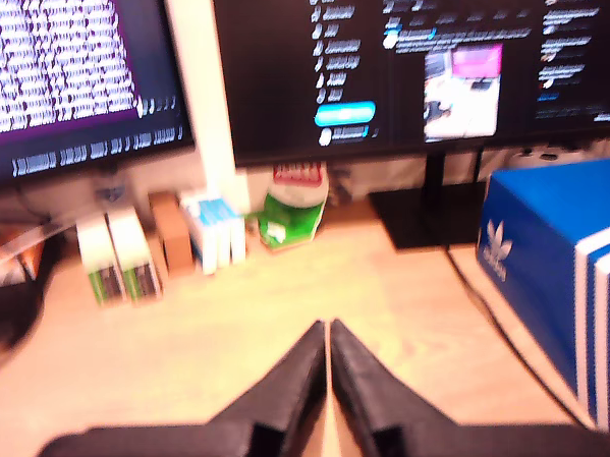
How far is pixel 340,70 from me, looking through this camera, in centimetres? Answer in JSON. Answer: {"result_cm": 50.1}
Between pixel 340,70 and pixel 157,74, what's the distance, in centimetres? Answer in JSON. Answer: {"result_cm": 20.4}
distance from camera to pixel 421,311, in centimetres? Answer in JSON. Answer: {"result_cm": 45.4}
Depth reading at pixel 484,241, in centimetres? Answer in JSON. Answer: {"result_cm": 49.8}
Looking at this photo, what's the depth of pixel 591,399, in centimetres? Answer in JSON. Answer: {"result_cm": 32.8}
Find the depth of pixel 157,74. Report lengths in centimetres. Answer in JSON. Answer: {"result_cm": 52.4}
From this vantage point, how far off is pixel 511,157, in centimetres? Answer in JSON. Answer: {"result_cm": 69.6}
